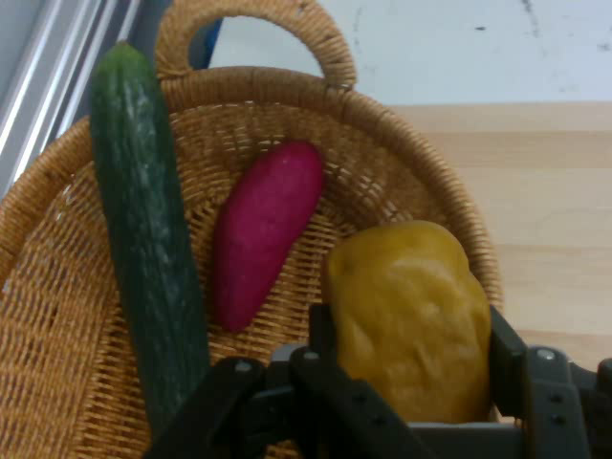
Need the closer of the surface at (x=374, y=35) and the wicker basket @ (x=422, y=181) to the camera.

the wicker basket @ (x=422, y=181)

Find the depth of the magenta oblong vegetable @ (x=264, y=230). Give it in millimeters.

305 mm, roughly.

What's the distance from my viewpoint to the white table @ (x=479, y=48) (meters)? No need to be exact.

Estimated at 0.38 m.

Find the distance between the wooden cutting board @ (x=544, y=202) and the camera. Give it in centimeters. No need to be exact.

Approximately 33 cm.

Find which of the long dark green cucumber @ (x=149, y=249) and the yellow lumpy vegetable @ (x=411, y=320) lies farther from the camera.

The long dark green cucumber is the more distant one.

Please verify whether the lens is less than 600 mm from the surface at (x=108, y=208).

yes

